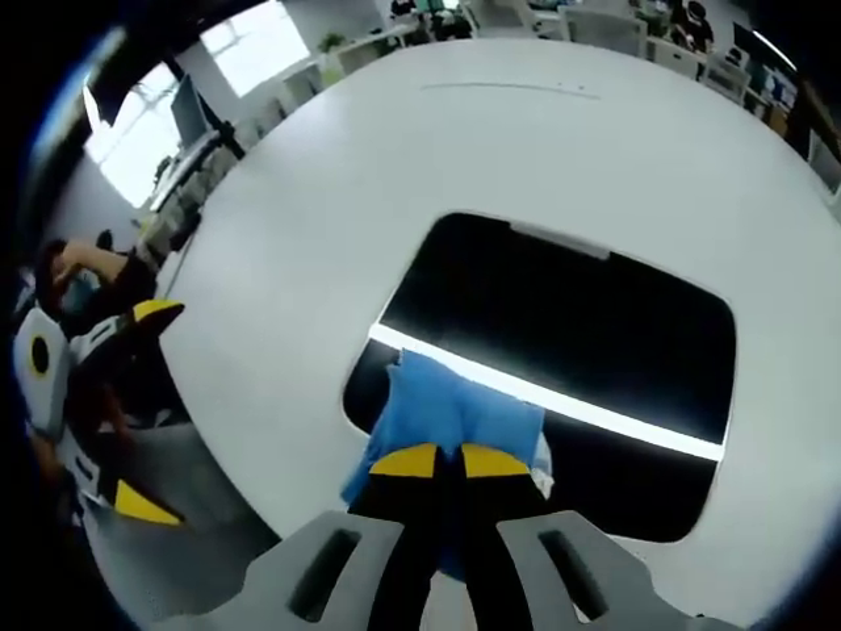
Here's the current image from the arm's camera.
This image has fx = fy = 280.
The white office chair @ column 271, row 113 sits 290 centimeters from the camera.
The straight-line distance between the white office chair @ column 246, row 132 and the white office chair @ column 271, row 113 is 50 centimeters.
